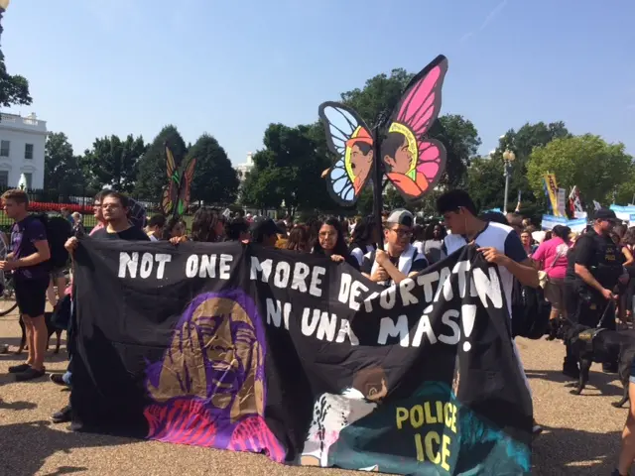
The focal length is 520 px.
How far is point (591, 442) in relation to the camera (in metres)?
4.14

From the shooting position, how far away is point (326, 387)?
3672mm

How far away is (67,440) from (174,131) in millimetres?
67761

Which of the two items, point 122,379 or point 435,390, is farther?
point 122,379

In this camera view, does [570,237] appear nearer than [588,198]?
Yes

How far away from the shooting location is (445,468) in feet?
10.9

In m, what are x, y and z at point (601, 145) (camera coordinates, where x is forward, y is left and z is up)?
(50.69, -27.92, 9.11)

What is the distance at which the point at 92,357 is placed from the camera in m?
4.17

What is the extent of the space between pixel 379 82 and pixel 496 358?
5692cm

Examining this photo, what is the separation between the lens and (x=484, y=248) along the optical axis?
3.33 metres

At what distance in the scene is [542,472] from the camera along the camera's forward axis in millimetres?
3604

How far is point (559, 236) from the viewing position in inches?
334

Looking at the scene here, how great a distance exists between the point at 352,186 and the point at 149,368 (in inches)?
104

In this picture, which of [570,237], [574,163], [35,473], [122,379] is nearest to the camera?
[35,473]

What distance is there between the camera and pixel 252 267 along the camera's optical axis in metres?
3.97

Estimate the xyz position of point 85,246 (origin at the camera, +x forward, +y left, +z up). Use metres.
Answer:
(4.33, 1.94, -0.07)

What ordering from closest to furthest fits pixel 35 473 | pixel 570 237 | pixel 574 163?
pixel 35 473 → pixel 570 237 → pixel 574 163

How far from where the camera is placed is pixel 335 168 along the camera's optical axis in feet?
18.5

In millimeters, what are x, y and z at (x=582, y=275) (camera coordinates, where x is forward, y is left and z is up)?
(6016, -3094, -434)

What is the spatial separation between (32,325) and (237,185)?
55190 millimetres

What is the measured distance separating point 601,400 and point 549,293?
10.2ft

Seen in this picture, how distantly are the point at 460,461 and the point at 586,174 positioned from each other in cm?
5529

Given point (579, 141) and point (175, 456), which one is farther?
point (579, 141)
